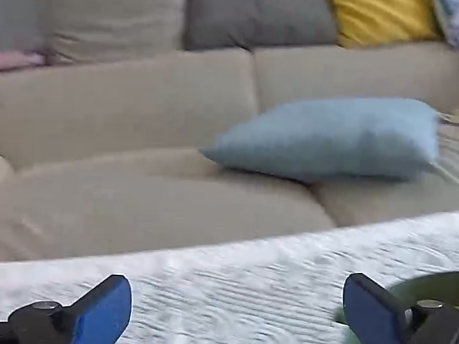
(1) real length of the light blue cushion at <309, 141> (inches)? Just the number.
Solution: 17.3
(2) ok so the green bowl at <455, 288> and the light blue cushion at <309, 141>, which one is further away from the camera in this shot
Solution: light blue cushion
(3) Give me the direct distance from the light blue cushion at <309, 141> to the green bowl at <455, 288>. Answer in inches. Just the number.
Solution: 21.5
